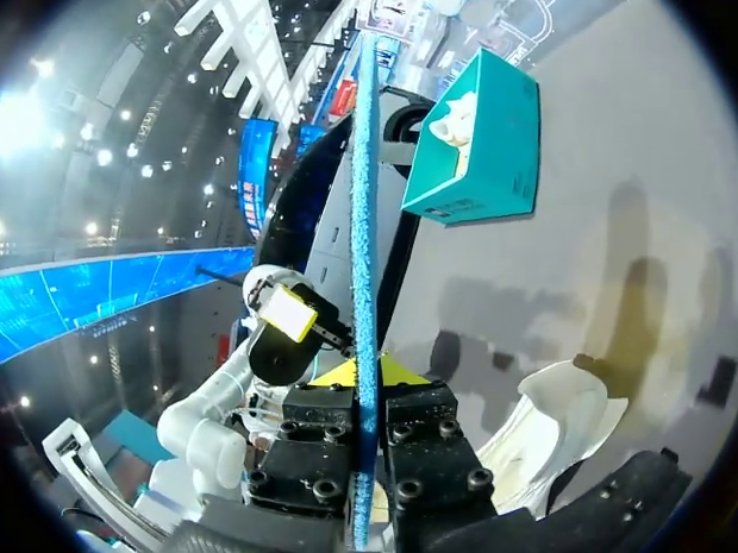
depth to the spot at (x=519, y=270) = 351 mm.
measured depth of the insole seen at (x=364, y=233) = 77 mm.
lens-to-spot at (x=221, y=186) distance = 5736 mm.
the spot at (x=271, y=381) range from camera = 241 mm.
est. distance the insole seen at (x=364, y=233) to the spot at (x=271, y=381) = 231 mm.
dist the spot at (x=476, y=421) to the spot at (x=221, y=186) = 7342 mm.
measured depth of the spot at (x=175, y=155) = 3944 mm.
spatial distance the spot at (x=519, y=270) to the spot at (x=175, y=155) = 6430 mm.
